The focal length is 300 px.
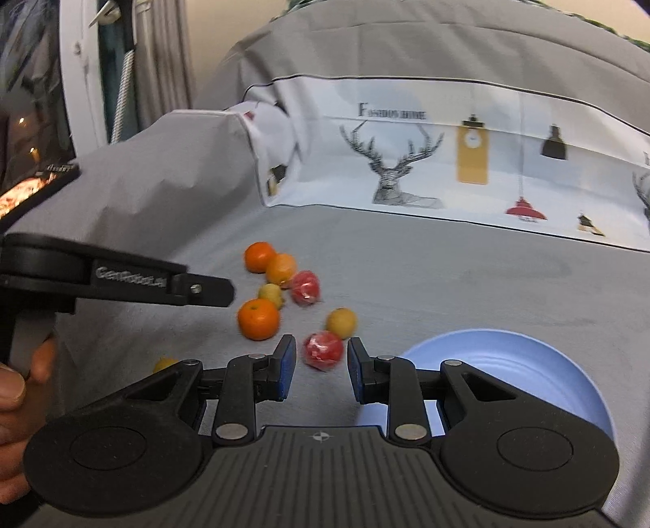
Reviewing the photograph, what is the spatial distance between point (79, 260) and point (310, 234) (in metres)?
0.351

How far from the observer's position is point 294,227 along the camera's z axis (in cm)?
44.2

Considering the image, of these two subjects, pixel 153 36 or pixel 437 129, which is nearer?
pixel 437 129

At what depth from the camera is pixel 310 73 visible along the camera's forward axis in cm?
51.0

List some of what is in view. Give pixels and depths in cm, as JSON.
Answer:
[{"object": "red wrapped fruit", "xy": [323, 351], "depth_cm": 22.9}, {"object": "blue plate", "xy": [528, 366], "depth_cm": 20.1}, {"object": "bed", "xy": [447, 284], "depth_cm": 31.5}]

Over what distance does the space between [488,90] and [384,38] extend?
0.221m

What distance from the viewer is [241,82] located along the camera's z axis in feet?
1.973

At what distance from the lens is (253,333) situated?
0.846 feet

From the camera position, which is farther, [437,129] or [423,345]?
[437,129]

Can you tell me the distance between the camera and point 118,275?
3.85 inches

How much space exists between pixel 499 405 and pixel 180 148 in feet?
1.324

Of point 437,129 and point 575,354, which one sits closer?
point 575,354

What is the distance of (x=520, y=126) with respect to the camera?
16.66 inches

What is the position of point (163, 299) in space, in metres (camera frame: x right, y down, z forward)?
(-0.070, 0.012, 0.120)

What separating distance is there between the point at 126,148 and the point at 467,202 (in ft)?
1.722

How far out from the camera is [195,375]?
0.275 ft

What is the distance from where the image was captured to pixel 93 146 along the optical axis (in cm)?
75.1

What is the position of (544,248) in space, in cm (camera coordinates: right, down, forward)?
(32.0, -3.4, 35.4)
